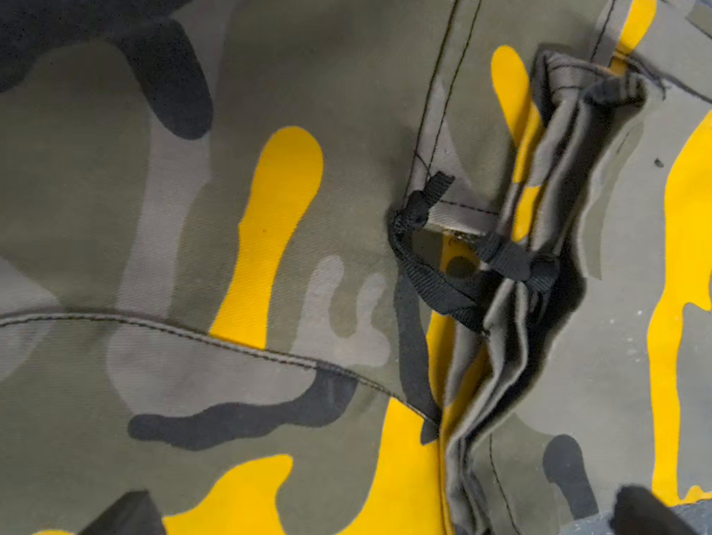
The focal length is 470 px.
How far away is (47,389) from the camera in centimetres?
13.5

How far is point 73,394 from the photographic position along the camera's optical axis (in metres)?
0.136

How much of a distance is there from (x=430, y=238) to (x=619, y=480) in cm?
18.0

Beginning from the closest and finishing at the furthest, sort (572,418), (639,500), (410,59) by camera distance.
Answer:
(639,500)
(410,59)
(572,418)

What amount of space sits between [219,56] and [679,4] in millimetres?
174

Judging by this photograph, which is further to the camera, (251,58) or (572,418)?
(572,418)

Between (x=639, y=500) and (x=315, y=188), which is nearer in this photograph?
(x=639, y=500)

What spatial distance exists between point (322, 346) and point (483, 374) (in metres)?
0.074

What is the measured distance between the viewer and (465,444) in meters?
0.190

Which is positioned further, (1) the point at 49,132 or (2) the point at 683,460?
(2) the point at 683,460

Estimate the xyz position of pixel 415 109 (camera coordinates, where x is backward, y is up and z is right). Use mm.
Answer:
(-146, 46, 19)

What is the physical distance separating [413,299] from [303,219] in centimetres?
4.9

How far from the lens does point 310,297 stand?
14.3cm

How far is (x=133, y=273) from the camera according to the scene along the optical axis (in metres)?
0.136

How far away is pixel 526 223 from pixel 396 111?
0.060 m

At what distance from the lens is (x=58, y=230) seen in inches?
5.06

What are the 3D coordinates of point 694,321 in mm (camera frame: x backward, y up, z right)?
(-237, -25, 173)

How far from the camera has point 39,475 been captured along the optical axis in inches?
5.43

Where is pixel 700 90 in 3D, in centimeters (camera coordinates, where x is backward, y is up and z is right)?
(-19.2, 6.9, 14.4)

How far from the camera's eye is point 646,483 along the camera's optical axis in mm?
260

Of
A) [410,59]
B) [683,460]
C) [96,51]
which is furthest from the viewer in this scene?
[683,460]

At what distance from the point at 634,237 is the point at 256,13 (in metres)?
0.168

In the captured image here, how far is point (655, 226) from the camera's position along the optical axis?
20.2cm
